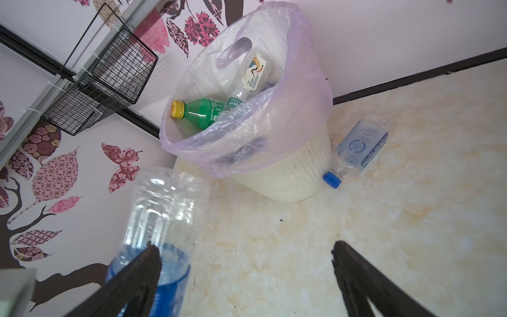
Prompt: To wedge a folded napkin into the gap between the pale-labelled bottle @ (362, 145) and the green bottle @ (204, 111), which side of the green bottle @ (204, 111) should it go against, from the camera's view: left or right?
Response: right

Prompt: To shrink the gap between the green bottle @ (204, 111) and the pale-labelled bottle @ (362, 145), which way in the picture should the green bottle @ (204, 111) be slid, right or left?
Response: right

